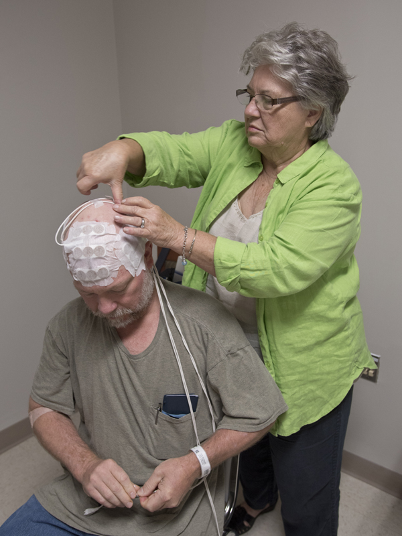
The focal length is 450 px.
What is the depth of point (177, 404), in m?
1.23
